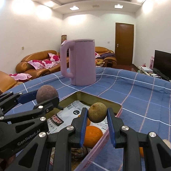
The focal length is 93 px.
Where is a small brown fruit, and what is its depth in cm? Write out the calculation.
Position in the image: (97, 112)
Edge pixels: (96, 123), (98, 102)
Size in pixels = sqrt((98 - 96)^2 + (123 - 102)^2) = 21 px
Actual size: about 2.7 cm
Distance from the camera = focal length * actual size / size in pixels = 93 * 2.7 / 21 = 12.0 cm
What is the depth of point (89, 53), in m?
0.388
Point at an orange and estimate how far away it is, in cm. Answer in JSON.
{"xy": [93, 135], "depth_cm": 15.2}
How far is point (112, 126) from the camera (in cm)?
8.1
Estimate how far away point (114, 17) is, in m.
3.356
